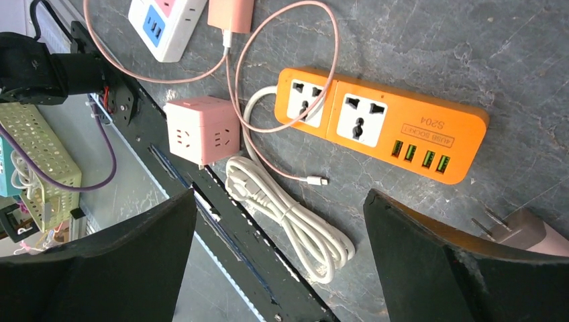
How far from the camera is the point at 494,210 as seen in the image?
211 millimetres

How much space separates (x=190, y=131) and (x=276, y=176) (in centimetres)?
10.4

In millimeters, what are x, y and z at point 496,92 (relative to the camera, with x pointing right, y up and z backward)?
(141, 46, -190)

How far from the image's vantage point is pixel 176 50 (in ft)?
1.128

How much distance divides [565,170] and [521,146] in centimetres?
2.7

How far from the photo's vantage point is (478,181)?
211 millimetres

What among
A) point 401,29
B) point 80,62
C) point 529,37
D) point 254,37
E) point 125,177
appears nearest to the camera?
point 529,37

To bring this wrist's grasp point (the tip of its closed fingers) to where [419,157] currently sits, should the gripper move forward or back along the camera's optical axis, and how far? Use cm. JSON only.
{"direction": "forward", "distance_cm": 5.1}

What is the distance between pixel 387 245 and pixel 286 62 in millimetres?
210

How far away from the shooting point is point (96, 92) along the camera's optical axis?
47.7cm

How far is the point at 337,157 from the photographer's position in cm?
27.5

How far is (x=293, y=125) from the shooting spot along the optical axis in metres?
0.256

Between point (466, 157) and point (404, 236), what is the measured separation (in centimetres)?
11.6

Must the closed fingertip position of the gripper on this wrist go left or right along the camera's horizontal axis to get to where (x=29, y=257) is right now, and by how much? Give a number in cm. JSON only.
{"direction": "left", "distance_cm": 4.9}

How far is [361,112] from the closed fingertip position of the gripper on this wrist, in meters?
0.105

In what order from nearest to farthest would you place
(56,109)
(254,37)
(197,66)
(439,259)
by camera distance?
(439,259)
(254,37)
(197,66)
(56,109)

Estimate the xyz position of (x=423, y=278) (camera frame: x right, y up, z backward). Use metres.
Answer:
(0.042, -0.035, -0.087)

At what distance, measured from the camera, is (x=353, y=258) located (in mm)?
298

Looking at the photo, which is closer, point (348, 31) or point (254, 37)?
point (348, 31)

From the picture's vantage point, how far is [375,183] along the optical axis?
0.260m

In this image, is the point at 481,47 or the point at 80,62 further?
the point at 80,62

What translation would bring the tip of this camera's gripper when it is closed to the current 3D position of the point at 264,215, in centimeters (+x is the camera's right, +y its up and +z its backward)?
(-2.1, -4.9, -20.8)

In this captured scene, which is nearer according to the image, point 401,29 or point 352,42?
point 401,29

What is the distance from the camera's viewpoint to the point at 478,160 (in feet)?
0.681

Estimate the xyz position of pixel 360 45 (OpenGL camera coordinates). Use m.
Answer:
(0.062, 0.094, -0.233)

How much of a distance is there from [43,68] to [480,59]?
0.502 metres
